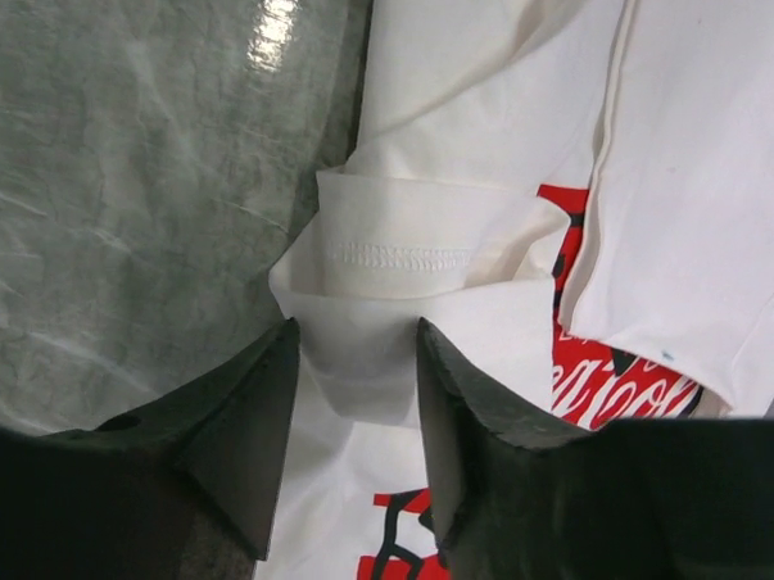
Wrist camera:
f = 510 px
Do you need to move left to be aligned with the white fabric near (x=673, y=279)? no
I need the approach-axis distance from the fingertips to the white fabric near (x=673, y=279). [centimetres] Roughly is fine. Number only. 8
